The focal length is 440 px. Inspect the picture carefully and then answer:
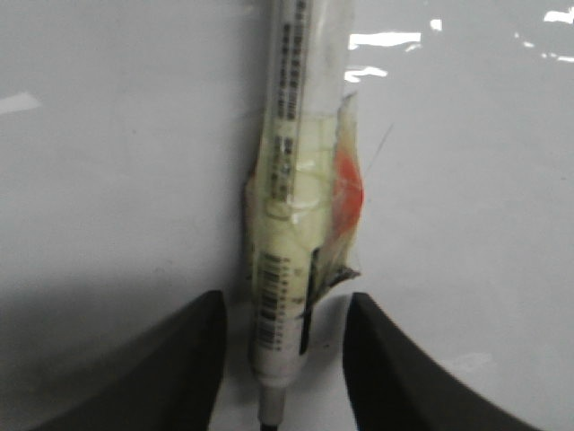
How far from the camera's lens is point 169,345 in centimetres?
8.5

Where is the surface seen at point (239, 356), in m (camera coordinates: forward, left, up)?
(0.128, 0.014, -0.046)

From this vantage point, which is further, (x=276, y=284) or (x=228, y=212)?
(x=228, y=212)

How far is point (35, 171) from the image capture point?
10.5 centimetres

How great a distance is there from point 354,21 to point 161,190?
6.2 cm

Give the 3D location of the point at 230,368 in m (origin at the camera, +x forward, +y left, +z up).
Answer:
(0.129, 0.016, -0.049)

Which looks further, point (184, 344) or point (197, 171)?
point (197, 171)

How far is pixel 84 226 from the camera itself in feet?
0.365

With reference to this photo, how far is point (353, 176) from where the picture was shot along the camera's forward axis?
10.4cm

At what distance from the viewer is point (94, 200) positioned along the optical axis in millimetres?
110

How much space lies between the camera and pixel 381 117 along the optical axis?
11.3cm

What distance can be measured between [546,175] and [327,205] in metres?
0.072

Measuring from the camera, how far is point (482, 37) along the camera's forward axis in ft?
0.359

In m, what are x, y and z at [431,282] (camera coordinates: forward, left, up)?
(0.132, -0.043, -0.025)

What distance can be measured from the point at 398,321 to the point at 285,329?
5.0 cm

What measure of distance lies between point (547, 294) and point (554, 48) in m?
0.073

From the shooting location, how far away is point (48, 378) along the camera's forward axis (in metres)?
0.123

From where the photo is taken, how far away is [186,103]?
10.5cm

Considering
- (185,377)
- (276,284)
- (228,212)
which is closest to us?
(185,377)

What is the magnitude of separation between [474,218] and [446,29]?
0.172 feet

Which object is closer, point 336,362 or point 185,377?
point 185,377

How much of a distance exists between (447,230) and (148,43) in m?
0.092

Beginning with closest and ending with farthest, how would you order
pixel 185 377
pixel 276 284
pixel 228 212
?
1. pixel 185 377
2. pixel 276 284
3. pixel 228 212
